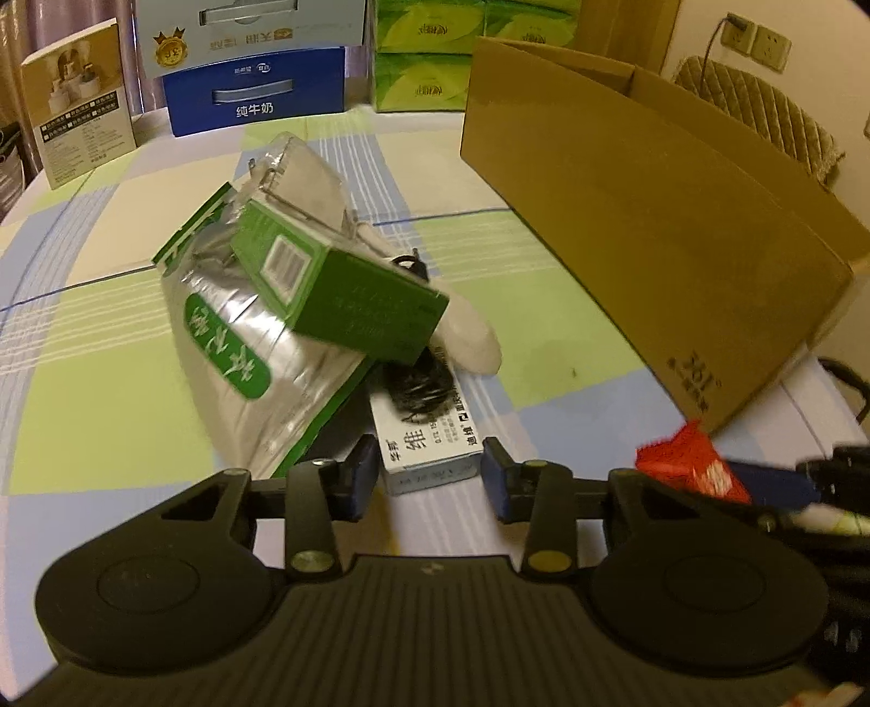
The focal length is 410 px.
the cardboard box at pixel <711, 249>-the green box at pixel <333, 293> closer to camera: green box
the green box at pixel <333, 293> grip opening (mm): 33
